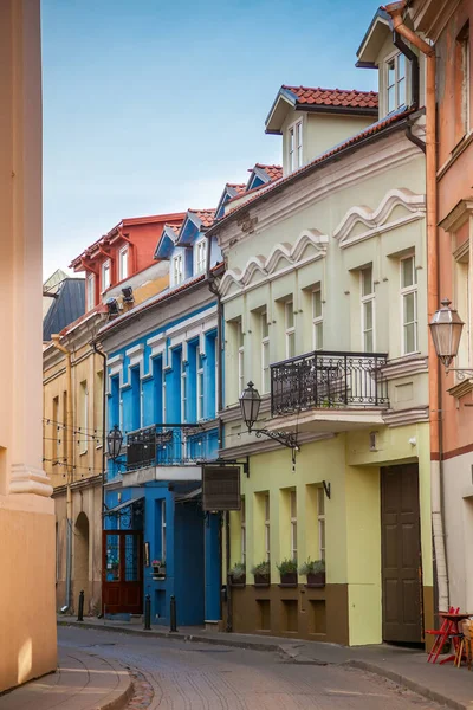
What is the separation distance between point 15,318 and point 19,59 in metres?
3.25

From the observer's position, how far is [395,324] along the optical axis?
78.3ft

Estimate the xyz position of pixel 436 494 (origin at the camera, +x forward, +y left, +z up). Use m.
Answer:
(21.77, -2.99, -2.07)

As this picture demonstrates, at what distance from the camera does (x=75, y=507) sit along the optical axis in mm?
46062

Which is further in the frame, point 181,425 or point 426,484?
point 181,425

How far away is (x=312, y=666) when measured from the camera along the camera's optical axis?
21062 millimetres

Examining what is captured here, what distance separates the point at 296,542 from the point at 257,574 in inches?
64.9

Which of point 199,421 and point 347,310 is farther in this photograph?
point 199,421

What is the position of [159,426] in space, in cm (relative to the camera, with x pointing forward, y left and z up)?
(3422, 182, -168)

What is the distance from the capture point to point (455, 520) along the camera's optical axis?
21094 millimetres

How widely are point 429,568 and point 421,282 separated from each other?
4435 millimetres

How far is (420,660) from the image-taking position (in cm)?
2025

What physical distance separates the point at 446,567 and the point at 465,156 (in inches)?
237

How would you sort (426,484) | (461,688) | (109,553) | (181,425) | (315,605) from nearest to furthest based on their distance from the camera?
(461,688) < (426,484) < (315,605) < (181,425) < (109,553)

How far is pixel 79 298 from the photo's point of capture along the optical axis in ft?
182

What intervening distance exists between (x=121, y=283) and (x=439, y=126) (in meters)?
21.9

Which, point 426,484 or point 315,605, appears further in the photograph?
point 315,605

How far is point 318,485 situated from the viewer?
27.1 m

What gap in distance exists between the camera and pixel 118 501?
4031 centimetres

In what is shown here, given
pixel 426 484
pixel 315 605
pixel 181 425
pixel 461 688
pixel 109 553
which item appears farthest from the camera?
pixel 109 553

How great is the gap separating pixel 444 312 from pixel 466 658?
4837 mm

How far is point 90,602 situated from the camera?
1690 inches

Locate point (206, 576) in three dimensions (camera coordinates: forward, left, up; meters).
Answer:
(33.25, 0.69, -5.05)
